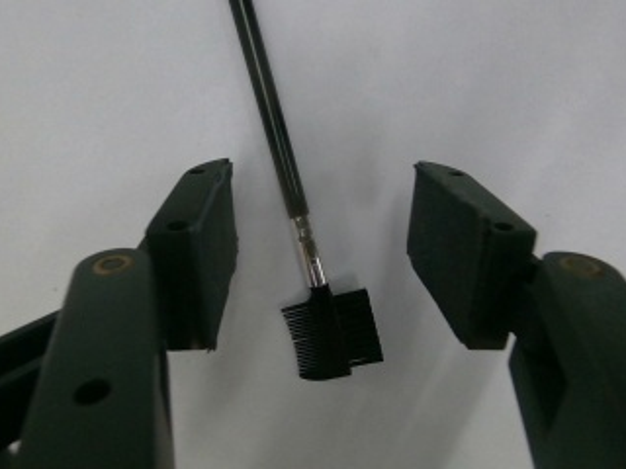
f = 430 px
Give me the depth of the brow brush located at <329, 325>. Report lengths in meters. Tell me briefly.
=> The camera is 0.122 meters from the brow brush located at <329, 325>.
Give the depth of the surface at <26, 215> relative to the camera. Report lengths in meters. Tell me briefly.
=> The surface at <26, 215> sits about 0.110 meters away.
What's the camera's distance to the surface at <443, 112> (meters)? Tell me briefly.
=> Around 0.123 meters.
